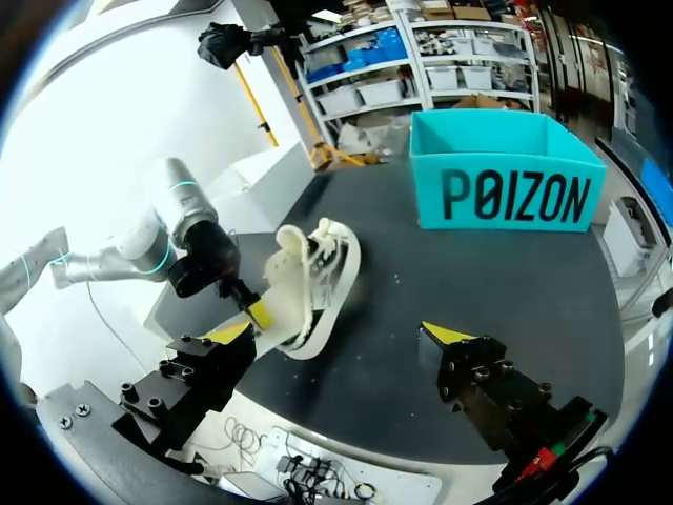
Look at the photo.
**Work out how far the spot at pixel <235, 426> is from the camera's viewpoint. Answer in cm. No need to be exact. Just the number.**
85

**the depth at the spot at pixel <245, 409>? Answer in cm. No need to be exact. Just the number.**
91

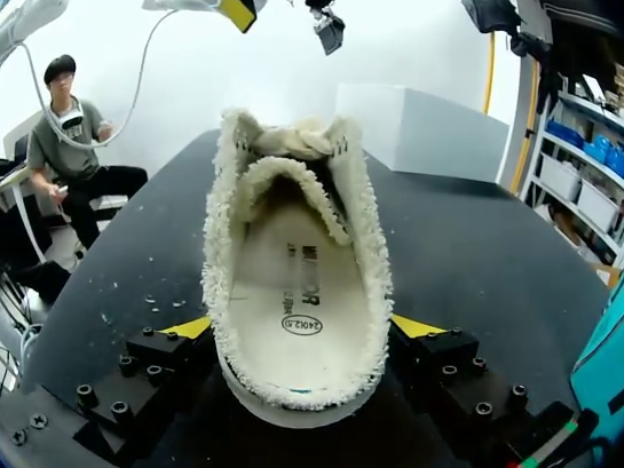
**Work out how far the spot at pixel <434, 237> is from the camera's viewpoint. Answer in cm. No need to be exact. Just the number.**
22

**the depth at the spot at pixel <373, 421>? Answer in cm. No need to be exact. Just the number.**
8

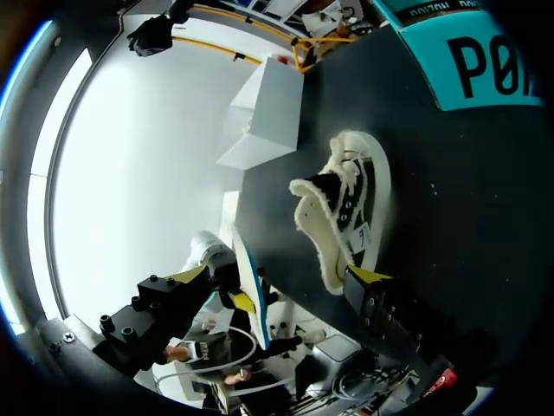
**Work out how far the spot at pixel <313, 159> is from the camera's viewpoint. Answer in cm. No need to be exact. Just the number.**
41

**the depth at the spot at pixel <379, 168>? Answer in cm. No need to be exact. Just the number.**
23

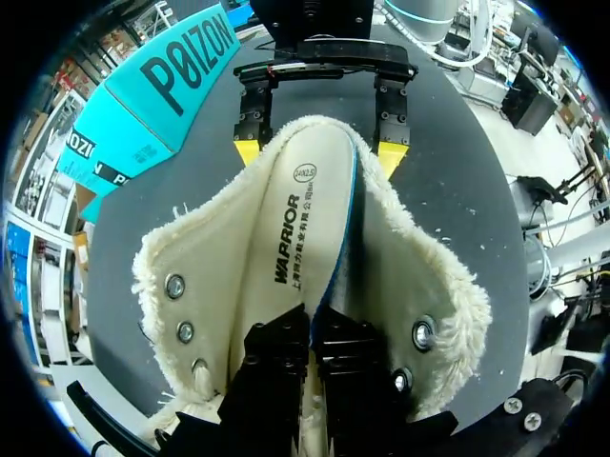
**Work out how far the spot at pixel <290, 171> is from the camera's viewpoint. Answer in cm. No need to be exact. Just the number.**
11

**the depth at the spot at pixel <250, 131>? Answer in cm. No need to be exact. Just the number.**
12

